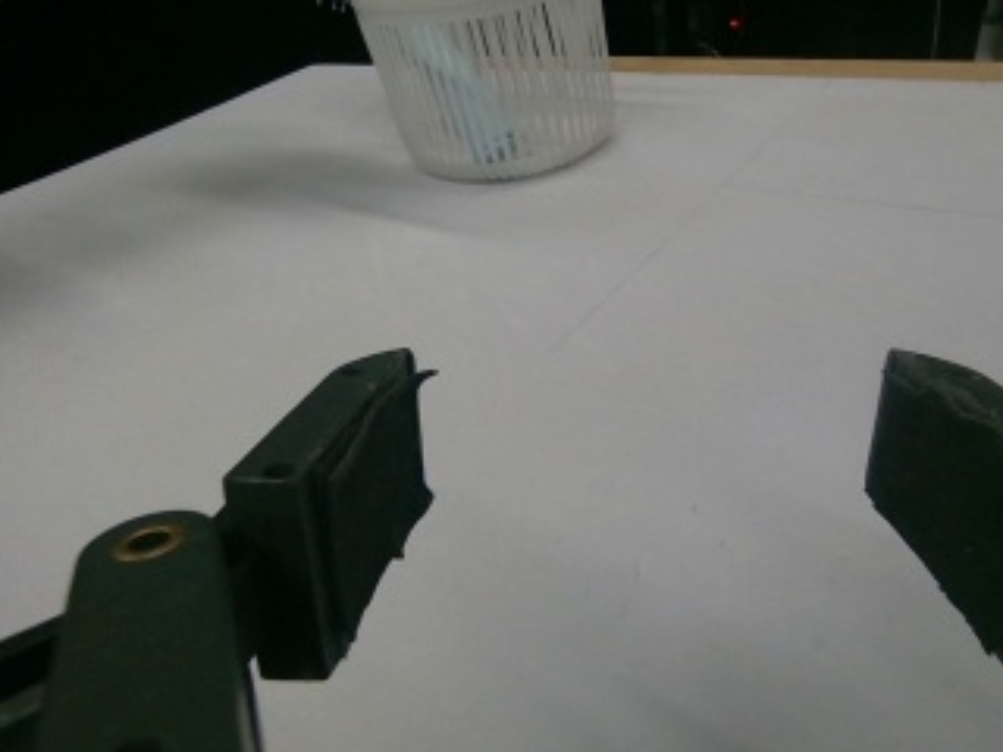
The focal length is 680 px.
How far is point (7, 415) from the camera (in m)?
0.260
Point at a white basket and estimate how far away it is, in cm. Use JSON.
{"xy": [493, 67], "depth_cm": 32.3}
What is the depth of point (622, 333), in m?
0.238
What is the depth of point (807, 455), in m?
0.184
